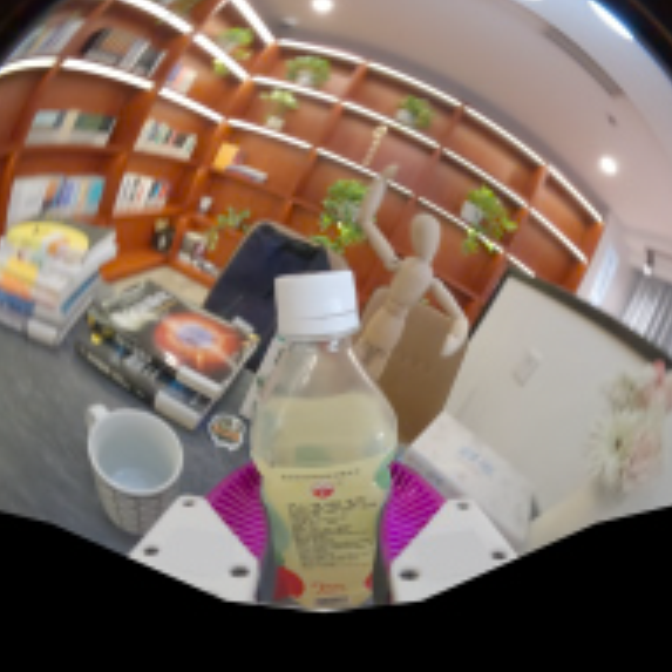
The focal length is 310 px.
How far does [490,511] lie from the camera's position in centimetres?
31.7

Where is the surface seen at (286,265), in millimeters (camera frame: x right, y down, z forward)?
(-156, -224, 953)

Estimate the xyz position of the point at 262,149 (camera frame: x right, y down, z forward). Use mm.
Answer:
(-569, -1463, 2041)

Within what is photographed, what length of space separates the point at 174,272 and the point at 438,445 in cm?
251.3

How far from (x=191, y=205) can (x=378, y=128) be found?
158.7cm

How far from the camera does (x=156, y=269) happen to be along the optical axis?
219.9 centimetres

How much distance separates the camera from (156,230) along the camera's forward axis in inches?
86.71

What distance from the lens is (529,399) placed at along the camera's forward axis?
28.50 inches

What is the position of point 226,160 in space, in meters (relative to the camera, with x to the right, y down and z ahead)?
(-0.836, -1.366, 1.993)

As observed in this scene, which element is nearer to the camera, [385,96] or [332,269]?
[332,269]

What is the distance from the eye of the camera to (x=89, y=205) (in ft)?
4.023

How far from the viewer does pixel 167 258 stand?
2.304 metres

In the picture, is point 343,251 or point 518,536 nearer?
point 518,536

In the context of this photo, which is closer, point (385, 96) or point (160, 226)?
point (385, 96)

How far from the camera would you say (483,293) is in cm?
212.8

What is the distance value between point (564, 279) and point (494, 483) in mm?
2567

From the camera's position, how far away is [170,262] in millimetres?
2327

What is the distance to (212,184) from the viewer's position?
7.244 feet

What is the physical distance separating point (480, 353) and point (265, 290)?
847mm

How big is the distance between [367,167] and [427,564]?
7.681 ft

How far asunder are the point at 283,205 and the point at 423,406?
178.4cm

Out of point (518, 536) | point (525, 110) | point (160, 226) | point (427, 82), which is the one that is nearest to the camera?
point (518, 536)

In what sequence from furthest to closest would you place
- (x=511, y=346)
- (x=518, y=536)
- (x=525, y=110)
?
(x=525, y=110)
(x=511, y=346)
(x=518, y=536)
